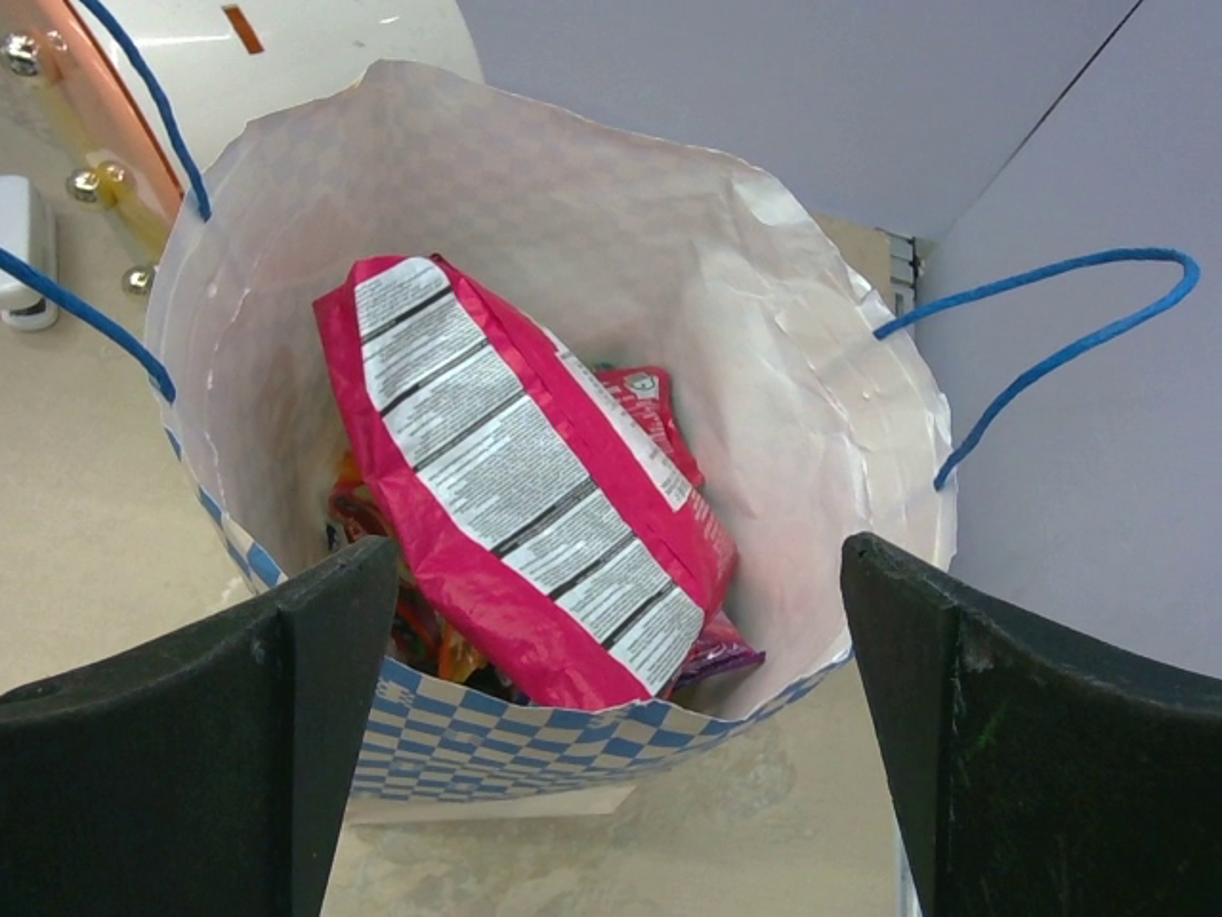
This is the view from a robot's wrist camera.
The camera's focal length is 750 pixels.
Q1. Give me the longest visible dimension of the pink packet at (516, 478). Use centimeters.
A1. 20.9 cm.

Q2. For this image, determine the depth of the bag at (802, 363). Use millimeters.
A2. 353 mm.

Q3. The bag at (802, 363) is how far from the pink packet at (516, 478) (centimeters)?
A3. 14.6 cm.

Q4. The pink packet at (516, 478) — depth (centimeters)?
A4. 31.2 cm.

